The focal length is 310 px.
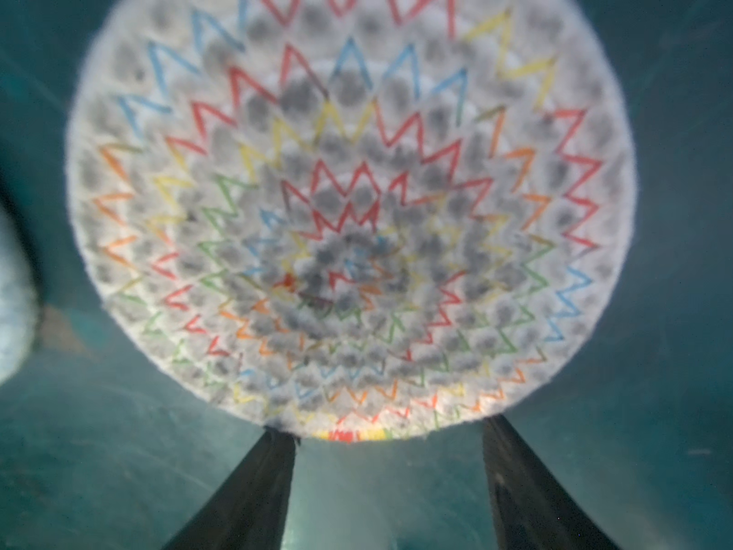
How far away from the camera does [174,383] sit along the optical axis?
0.092 metres

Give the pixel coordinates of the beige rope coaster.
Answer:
[349,214]

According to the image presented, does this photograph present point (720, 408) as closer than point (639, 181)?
No

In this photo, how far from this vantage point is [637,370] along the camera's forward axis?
0.274 ft

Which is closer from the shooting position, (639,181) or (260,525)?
(639,181)

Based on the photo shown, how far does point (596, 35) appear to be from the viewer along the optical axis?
0.153 ft

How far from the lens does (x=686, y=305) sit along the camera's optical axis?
0.072 m

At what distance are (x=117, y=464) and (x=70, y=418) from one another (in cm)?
2.4

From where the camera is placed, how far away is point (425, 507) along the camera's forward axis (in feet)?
0.406

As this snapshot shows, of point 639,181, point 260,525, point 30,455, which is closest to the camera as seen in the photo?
point 639,181

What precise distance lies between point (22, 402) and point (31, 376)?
13 mm

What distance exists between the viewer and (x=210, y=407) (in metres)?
0.097

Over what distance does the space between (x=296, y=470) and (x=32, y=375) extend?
0.263 feet

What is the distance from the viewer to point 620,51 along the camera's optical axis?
4.7cm

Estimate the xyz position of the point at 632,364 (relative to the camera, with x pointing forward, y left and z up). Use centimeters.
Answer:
(8.2, -7.3, -2.3)

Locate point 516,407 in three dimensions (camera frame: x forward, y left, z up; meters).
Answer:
(0.093, -0.045, -0.037)

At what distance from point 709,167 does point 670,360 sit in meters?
0.051

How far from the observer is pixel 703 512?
0.399ft
